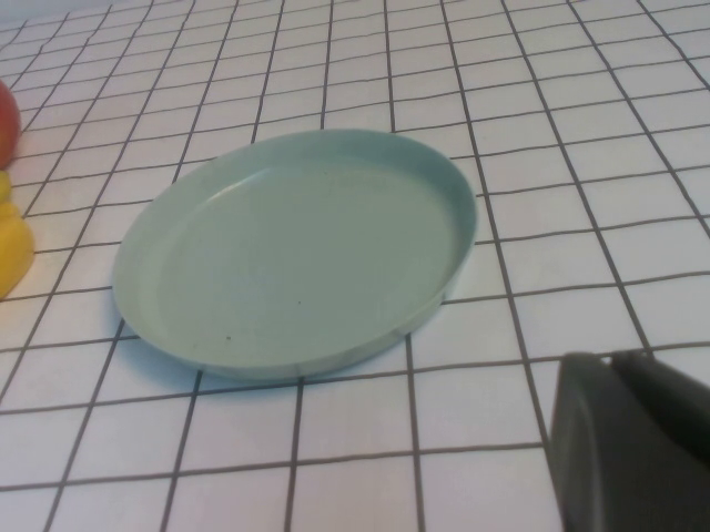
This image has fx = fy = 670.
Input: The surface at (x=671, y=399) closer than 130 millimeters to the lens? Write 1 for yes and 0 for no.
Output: 1
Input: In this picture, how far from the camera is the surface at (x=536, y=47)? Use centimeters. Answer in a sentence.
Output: The distance between the lens and the surface at (x=536, y=47) is 54.8 centimeters.
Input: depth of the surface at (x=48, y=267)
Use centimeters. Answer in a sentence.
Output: The z-distance from the camera to the surface at (x=48, y=267) is 42.1 centimeters.
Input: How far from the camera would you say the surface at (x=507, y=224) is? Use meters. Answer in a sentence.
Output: The surface at (x=507, y=224) has a depth from the camera of 0.382 meters.
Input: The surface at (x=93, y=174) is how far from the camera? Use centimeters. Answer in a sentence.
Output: Measured from the camera, the surface at (x=93, y=174) is 50.6 centimeters away.
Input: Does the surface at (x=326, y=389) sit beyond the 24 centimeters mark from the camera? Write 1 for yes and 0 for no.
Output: 1
